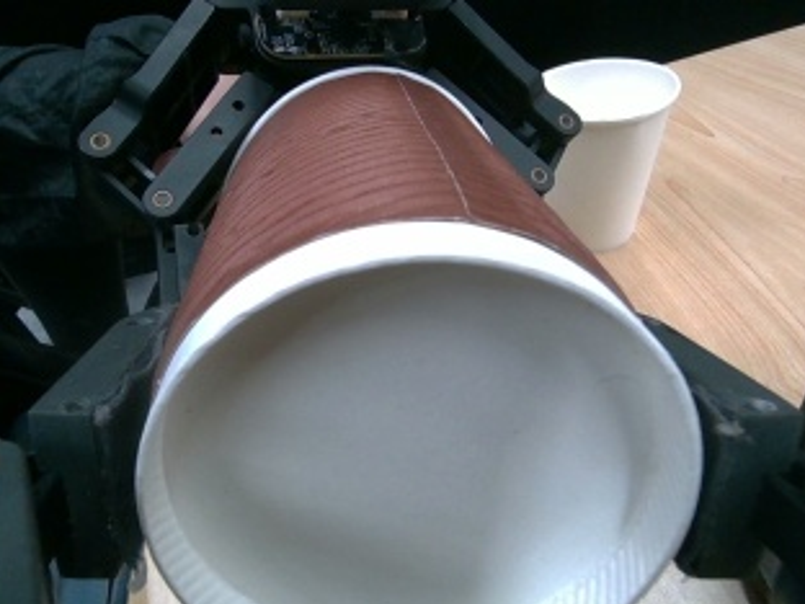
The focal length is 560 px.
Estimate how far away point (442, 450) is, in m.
0.069
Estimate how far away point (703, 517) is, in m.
0.069
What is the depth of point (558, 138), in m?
0.170
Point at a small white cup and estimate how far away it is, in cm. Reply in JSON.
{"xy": [620, 143], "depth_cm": 28.2}
